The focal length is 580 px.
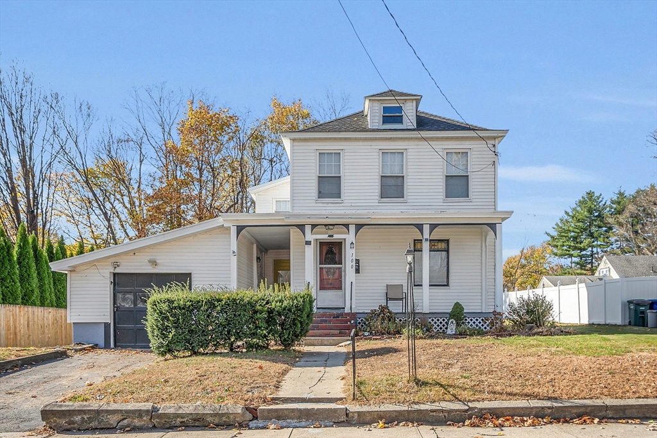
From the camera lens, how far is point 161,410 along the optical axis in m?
7.98

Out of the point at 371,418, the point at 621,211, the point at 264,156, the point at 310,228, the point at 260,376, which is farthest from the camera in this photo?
the point at 621,211

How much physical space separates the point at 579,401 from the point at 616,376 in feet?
4.99

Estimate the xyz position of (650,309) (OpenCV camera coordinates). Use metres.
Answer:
(9.95, 2.80, 18.00)

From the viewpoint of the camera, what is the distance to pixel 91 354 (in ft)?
52.0

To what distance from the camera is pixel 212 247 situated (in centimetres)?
1830

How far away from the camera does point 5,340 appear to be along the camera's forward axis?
18.3m

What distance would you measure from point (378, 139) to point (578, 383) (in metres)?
11.1

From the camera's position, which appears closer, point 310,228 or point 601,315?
point 310,228

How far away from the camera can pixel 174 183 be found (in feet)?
102

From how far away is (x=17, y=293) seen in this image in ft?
67.7

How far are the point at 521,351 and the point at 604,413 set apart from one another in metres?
3.74

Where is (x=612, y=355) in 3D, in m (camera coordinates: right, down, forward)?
(5.35, 2.58, 10.98)

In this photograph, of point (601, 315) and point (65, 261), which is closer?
point (65, 261)

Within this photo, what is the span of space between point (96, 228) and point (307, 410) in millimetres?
29438

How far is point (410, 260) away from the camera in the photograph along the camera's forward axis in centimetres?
1046

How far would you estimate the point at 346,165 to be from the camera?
18.5m

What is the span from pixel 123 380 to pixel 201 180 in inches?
888

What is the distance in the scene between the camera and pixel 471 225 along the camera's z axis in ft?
57.5

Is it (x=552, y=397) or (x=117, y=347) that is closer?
(x=552, y=397)

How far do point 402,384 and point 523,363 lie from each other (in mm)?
2627

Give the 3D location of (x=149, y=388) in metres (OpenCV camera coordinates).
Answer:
(-2.75, 2.61, 8.98)

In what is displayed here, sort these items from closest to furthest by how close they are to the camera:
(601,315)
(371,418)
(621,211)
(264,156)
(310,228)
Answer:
(371,418), (310,228), (601,315), (264,156), (621,211)
